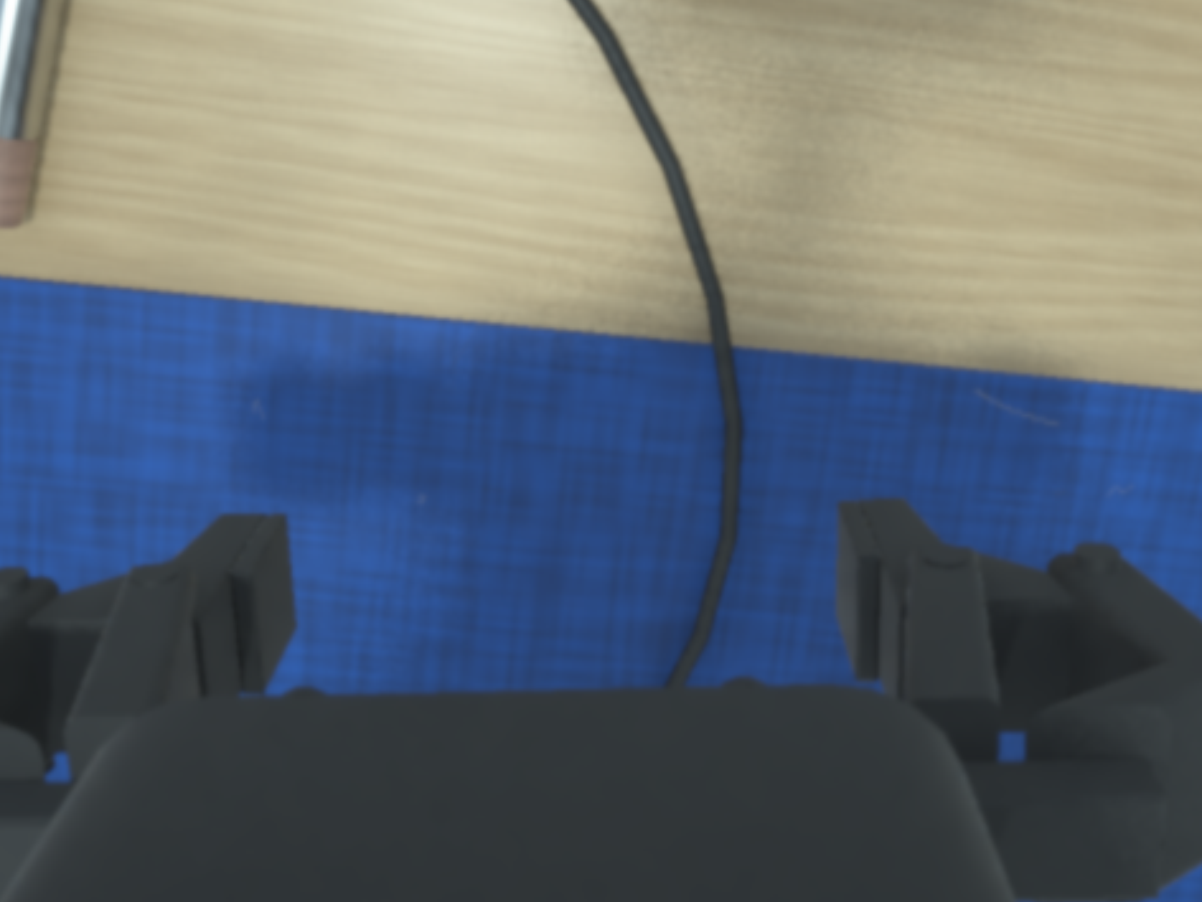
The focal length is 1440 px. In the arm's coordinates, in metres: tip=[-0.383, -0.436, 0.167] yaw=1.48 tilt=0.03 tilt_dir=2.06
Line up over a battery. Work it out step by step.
Battery: at (3, 82)
Where the gripper would land: (575, 328)
Gap right in the image ≈ -0.098 m
Gap up in the image ≈ 0.051 m
Image right, in the arm's axes = (cos(yaw), sin(yaw)) = (cos(1.48), sin(1.48)) = (0.091, 0.996)
Image up, in the arm's axes = (-sin(yaw), cos(yaw)) = (-0.996, 0.091)
Move = gap right × image right + gap up × image up = -0.098 × (0.091, 0.996) + 0.051 × (-0.996, 0.091) = (-0.060, -0.093) m
Goal = tip + move = (-0.383, -0.436) + (-0.060, -0.093) = (-0.443, -0.529) m
Length of the move = √((-0.060)² + (-0.093)²) = 0.111 m
Lined up before moving (within 0.02 m)? 0.111 ≥ 0.02, so no
